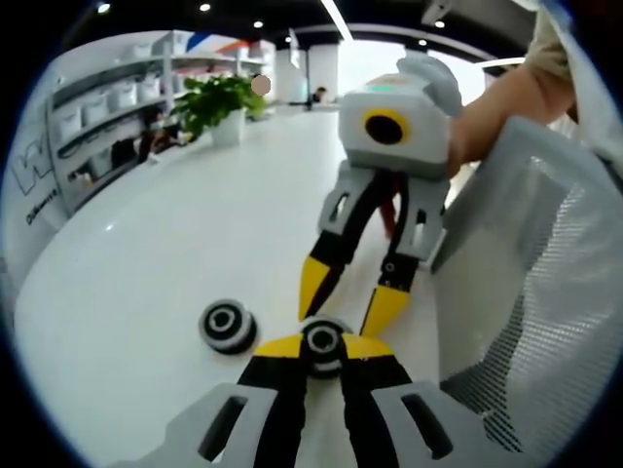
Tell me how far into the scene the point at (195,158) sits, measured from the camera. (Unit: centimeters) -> 58.4 centimeters
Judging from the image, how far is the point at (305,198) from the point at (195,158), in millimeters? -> 538 millimeters
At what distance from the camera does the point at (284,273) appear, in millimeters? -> 192 millimeters
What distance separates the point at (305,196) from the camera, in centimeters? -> 31.0 centimeters
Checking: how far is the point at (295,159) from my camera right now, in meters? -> 0.459 meters
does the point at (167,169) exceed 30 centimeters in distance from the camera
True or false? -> true
